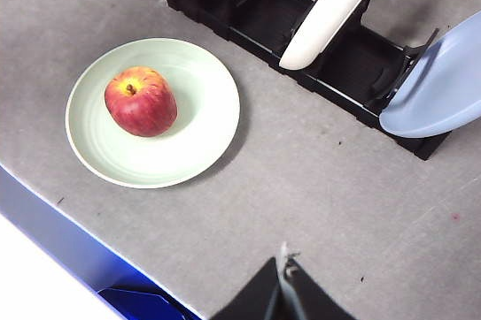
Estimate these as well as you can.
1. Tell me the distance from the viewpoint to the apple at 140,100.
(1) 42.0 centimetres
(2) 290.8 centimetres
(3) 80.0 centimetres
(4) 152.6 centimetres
(1)
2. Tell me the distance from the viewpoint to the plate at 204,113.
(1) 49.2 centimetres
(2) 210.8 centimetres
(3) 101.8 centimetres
(1)
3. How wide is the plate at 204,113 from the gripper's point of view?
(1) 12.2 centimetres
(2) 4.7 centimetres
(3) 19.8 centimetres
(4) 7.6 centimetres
(3)
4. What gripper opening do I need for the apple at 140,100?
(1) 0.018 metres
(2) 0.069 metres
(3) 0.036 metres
(2)
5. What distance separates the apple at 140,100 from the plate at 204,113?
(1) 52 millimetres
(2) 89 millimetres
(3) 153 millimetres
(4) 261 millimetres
(2)
